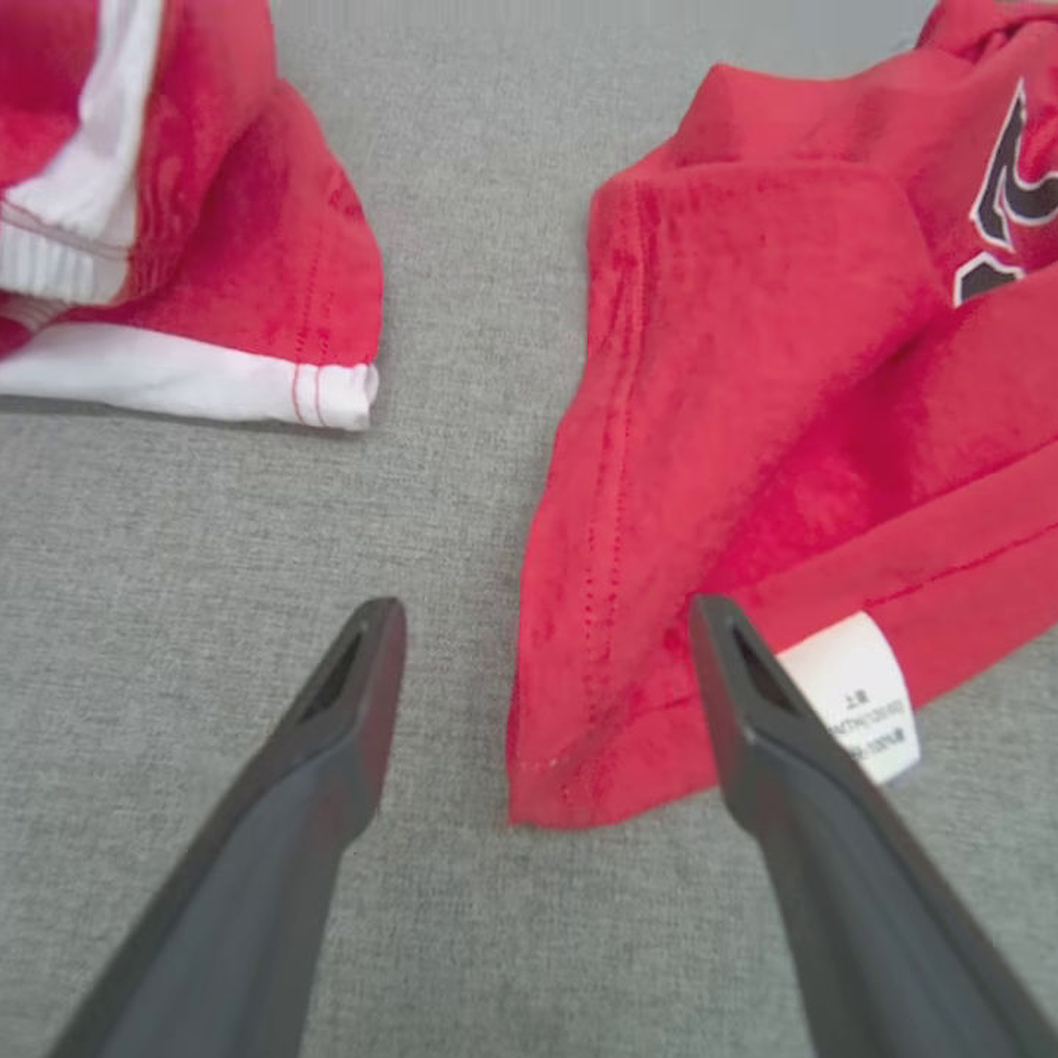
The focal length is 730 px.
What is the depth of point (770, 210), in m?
0.17
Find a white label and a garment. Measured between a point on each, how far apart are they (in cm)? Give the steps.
White label: pixel (845, 671), depth: about 14.0 cm
Garment: pixel (1003, 308), depth: about 17.1 cm
Difference across the image: about 9.4 cm
Depth difference = 17.1 - 14.0 = 3.1 cm
Straight-line distance = sqrt(difference across the image^2 + depth difference^2) = sqrt(9.4^2 + 3.1^2) = 9.9 cm
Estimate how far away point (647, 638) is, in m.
0.13
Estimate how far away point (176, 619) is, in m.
0.15
